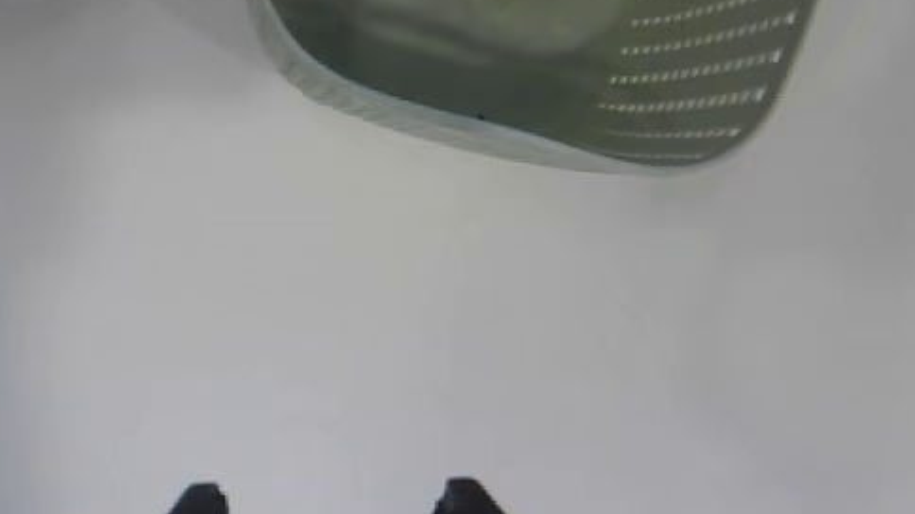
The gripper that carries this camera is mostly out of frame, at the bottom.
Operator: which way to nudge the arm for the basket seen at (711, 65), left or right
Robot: right
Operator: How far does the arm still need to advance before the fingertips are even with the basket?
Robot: roughly 0.191 meters
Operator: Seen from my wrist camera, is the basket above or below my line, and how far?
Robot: up: 0.024 meters
